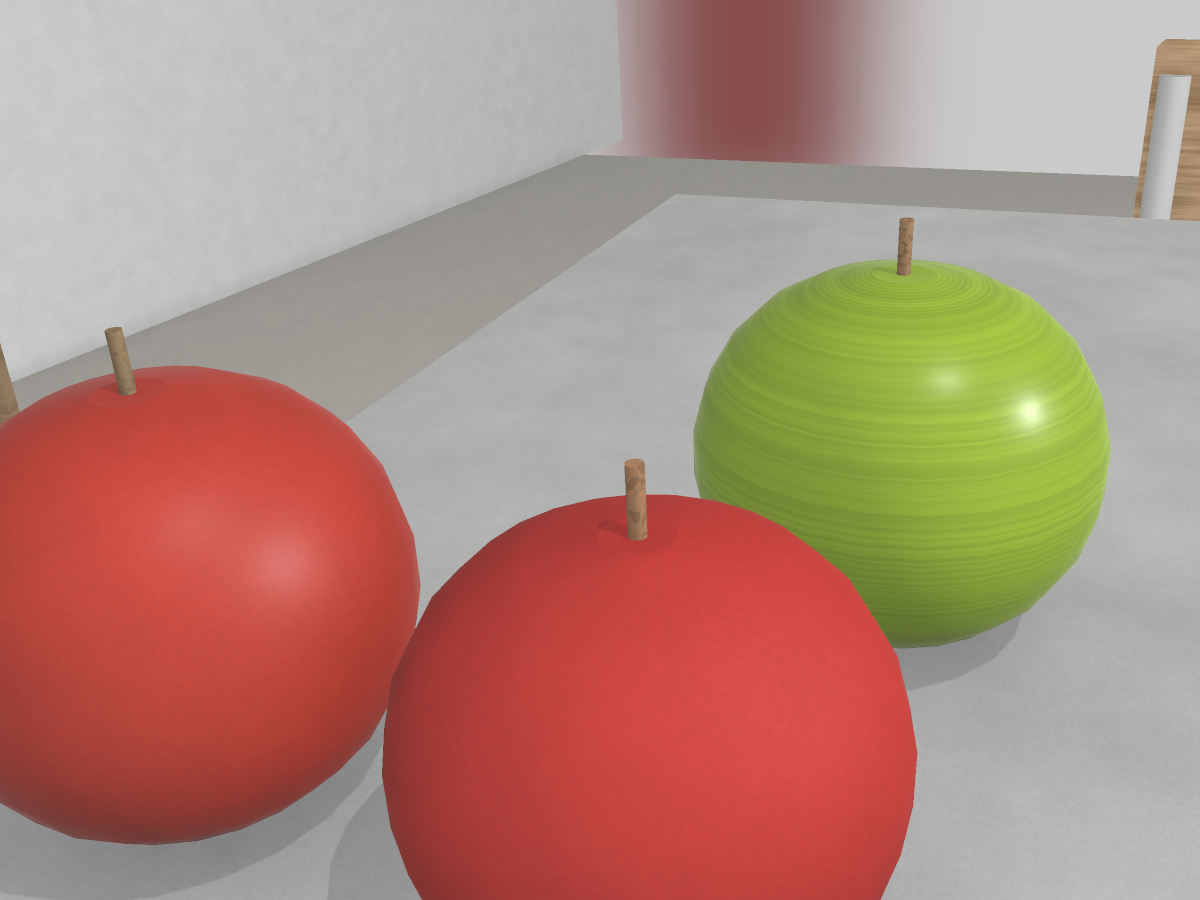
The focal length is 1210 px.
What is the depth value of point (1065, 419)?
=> 20.5cm.
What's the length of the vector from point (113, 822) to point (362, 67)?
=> 378.4cm.
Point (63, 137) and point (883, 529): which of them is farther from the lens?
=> Point (63, 137).
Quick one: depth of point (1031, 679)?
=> 22.8cm.
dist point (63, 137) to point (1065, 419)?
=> 308.5cm.
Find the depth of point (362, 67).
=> 369.4cm.
